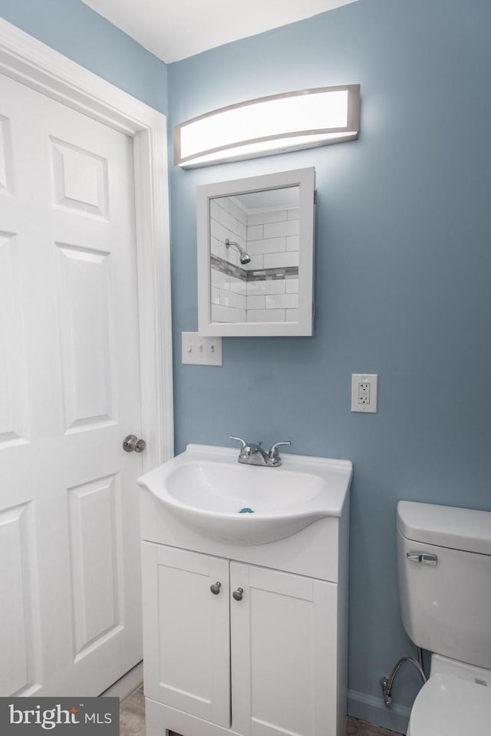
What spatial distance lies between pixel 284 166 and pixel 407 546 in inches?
49.3

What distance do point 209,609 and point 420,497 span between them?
73 centimetres

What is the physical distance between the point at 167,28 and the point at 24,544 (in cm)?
170

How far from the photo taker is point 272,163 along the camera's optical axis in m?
1.43

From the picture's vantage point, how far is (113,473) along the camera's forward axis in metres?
1.52

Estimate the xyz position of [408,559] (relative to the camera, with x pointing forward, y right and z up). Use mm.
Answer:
(1184, 460, -541)

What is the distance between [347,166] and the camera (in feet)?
4.36

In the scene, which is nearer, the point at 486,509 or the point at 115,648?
the point at 486,509

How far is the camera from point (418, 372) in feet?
4.24

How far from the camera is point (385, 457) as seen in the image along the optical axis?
1349mm

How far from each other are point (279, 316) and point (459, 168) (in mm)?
665

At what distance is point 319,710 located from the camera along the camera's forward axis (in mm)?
1133

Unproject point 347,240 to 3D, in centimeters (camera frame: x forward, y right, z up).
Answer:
(135, 33, 41)

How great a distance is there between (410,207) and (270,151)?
19.7 inches

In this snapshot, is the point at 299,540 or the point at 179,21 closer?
the point at 299,540

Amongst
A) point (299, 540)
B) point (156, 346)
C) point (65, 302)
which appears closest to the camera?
point (299, 540)

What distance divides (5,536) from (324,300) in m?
1.18

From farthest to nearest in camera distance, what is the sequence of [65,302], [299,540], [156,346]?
[156,346] → [65,302] → [299,540]

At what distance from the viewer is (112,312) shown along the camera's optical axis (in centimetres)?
148

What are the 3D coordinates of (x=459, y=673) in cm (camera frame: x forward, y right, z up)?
(113, 58, -82)

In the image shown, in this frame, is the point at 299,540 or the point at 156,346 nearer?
the point at 299,540

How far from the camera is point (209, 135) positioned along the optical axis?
143cm

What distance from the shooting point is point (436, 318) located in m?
1.26
